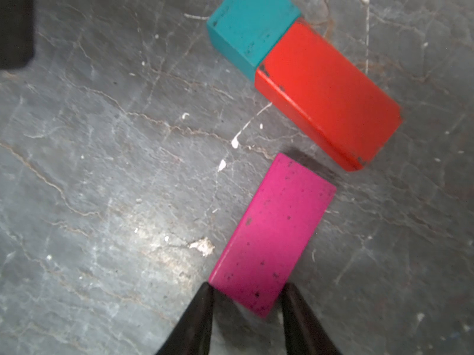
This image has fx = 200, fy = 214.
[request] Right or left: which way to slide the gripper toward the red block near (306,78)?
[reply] Going by the photo, right.
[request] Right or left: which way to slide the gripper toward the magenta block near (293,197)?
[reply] Going by the photo, right.
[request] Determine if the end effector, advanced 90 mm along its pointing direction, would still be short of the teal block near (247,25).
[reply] no
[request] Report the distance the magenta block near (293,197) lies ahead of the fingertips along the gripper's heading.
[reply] About 8 mm, forward only.
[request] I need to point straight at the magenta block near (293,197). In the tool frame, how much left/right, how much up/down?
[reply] Move 17 mm right and 44 mm up.
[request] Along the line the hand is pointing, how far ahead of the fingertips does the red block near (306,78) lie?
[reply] Approximately 29 mm.
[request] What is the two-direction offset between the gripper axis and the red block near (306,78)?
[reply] You'd move 23 mm right and 85 mm up.
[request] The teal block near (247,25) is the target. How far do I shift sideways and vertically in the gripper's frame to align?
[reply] You'd move 2 mm left and 104 mm up.
